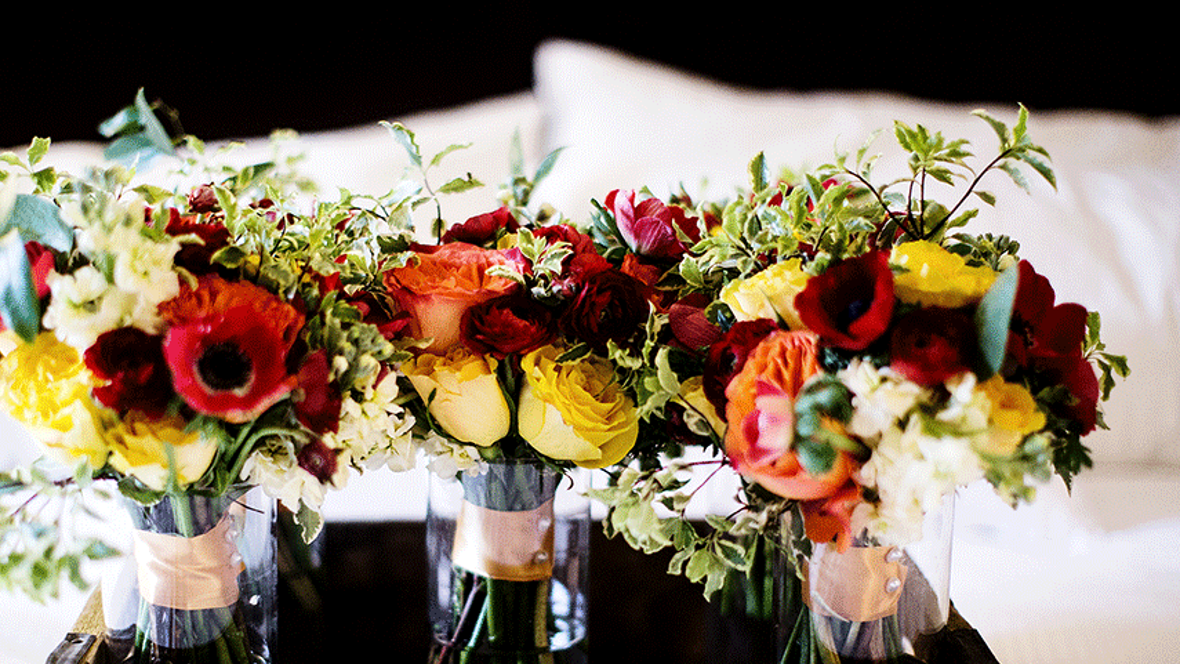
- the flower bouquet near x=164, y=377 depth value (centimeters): 71
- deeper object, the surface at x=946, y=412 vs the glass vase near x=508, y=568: glass vase near x=508, y=568
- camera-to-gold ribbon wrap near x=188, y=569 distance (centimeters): 81
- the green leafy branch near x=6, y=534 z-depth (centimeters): 72
